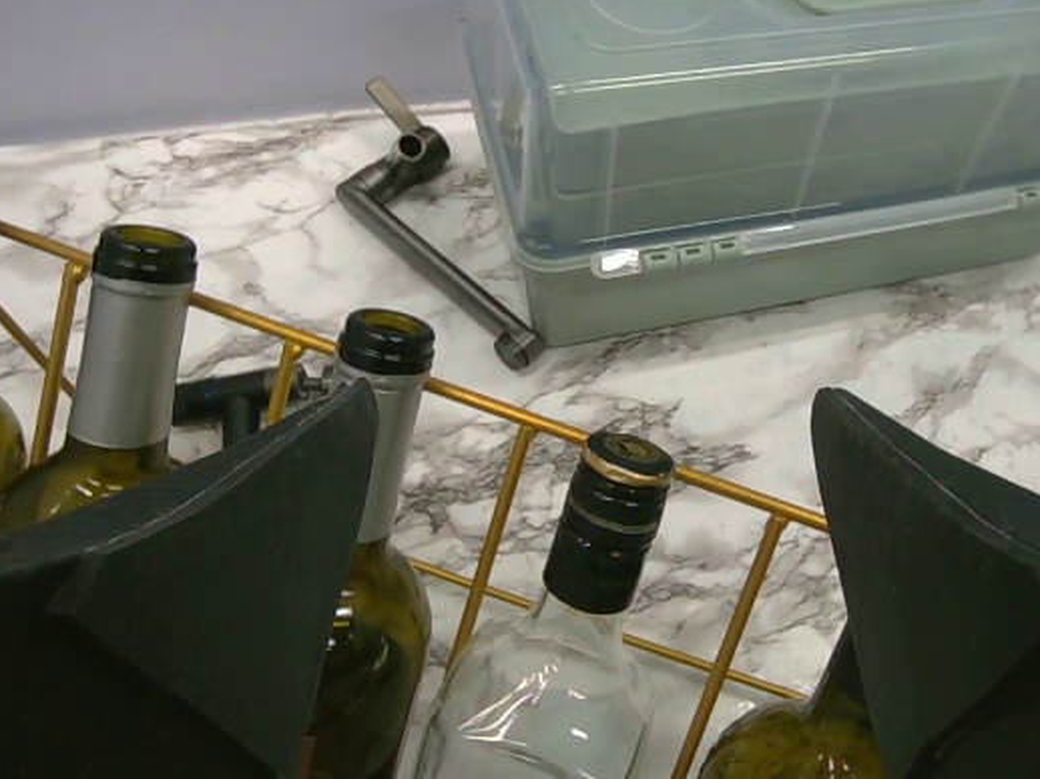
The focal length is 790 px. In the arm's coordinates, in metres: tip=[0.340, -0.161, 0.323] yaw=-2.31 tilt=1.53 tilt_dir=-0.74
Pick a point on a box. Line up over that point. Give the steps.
Box: pixel (767, 87)
Going straight down, the gripper lands at: (567, 583)
Gap right in the image ≈ 0.083 m
Gap up in the image ≈ 0.233 m
Image right, in the arm's axes = (cos(yaw), sin(yaw)) = (cos(-2.31), sin(-2.31)) = (-0.674, -0.739)
Image up, in the arm's axes = (-sin(yaw), cos(yaw)) = (0.739, -0.674)
Move = gap right × image right + gap up × image up = 0.083 × (-0.674, -0.739) + 0.233 × (0.739, -0.674) = (0.116, -0.218) m
Target = tip + move = (0.340, -0.161) + (0.116, -0.218) = (0.456, -0.379) m
Distance to move = √(0.116² + (-0.218)²) = 0.247 m
Lined up already (within 0.02 m)? 0.247 ≥ 0.02, so no
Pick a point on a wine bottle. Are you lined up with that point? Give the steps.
Wine bottle: pixel (545, 697)
Going straight down, the gripper lands at: (567, 583)
Gap right in the image ≈ -0.005 m
Gap up in the image ≈ -0.027 m
Image right, in the arm's axes = (cos(yaw), sin(yaw)) = (cos(-2.31), sin(-2.31)) = (-0.674, -0.739)
Image up, in the arm's axes = (-sin(yaw), cos(yaw)) = (0.739, -0.674)
Move = gap right × image right + gap up × image up = -0.005 × (-0.674, -0.739) + (-0.027) × (0.739, -0.674) = (-0.017, 0.022) m
Target = tip + move = (0.340, -0.161) + (-0.017, 0.022) = (0.323, -0.139) m
Distance to move = √((-0.017)² + 0.022²) = 0.028 m
Lined up (within 0.02 m)? 0.028 ≥ 0.02, so no
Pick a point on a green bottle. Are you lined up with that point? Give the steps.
Green bottle: pixel (374, 663)
Going straight down, the gripper lands at: (567, 583)
Gap right in the image ≈ -0.059 m
Gap up in the image ≈ -0.015 m
Image right, in the arm's axes = (cos(yaw), sin(yaw)) = (cos(-2.31), sin(-2.31)) = (-0.674, -0.739)
Image up, in the arm's axes = (-sin(yaw), cos(yaw)) = (0.739, -0.674)
Move = gap right × image right + gap up × image up = -0.059 × (-0.674, -0.739) + (-0.015) × (0.739, -0.674) = (0.029, 0.054) m
Target = tip + move = (0.340, -0.161) + (0.029, 0.054) = (0.369, -0.107) m
Distance to move = √(0.029² + 0.054²) = 0.061 m
Lined up (within 0.02 m)? 0.061 ≥ 0.02, so no
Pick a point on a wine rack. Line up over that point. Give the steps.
Wine rack: pixel (298, 342)
Going straight down, the gripper lands at: (567, 583)
Gap right in the image ≈ -0.095 m
Gap up in the image ≈ 0.074 m
Image right, in the arm's axes = (cos(yaw), sin(yaw)) = (cos(-2.31), sin(-2.31)) = (-0.674, -0.739)
Image up, in the arm's axes = (-sin(yaw), cos(yaw)) = (0.739, -0.674)
Move = gap right × image right + gap up × image up = -0.095 × (-0.674, -0.739) + 0.074 × (0.739, -0.674) = (0.119, 0.020) m
Target = tip + move = (0.340, -0.161) + (0.119, 0.020) = (0.459, -0.141) m
Distance to move = √(0.119² + 0.020²) = 0.121 m
Lined up already (within 0.02 m)? 0.121 ≥ 0.02, so no
